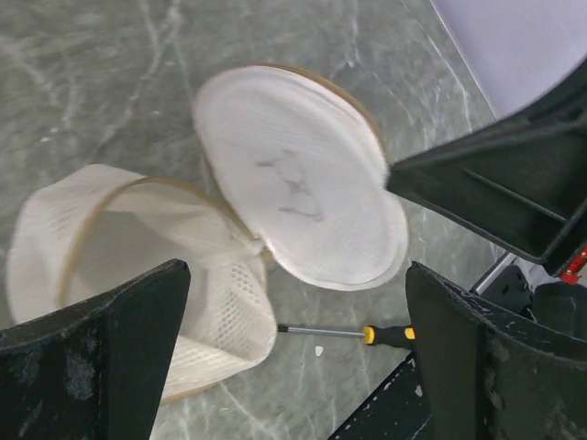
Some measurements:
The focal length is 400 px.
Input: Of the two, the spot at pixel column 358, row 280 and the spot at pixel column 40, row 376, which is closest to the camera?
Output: The spot at pixel column 40, row 376.
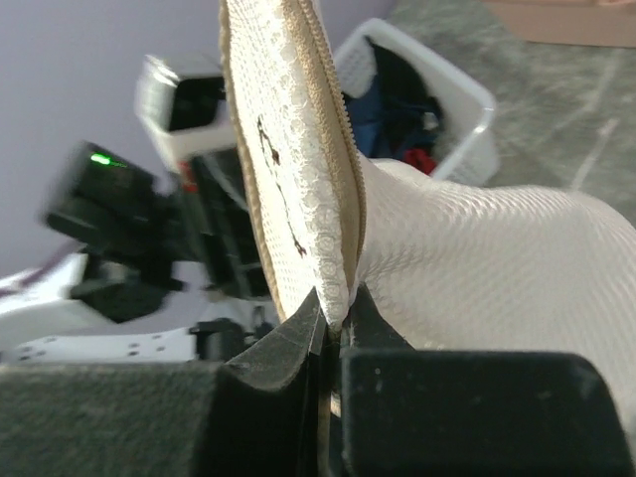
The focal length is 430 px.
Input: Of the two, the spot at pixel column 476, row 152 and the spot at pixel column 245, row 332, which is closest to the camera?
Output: The spot at pixel column 476, row 152.
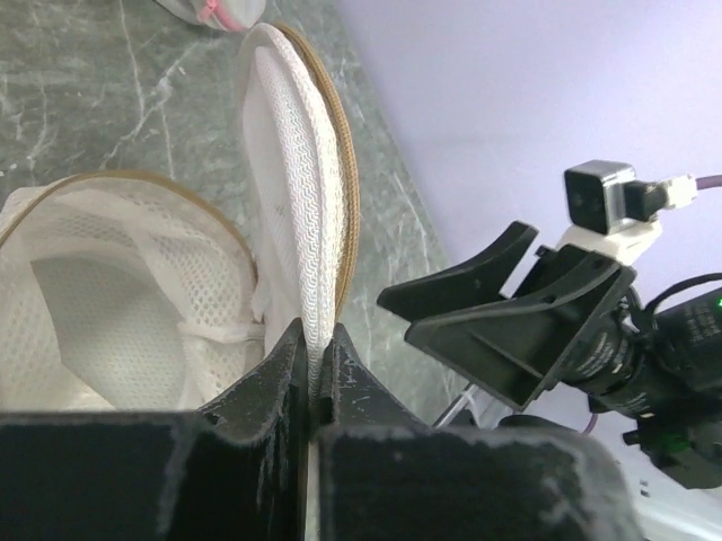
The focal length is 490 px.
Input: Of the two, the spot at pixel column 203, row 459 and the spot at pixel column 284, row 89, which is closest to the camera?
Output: The spot at pixel column 203, row 459.
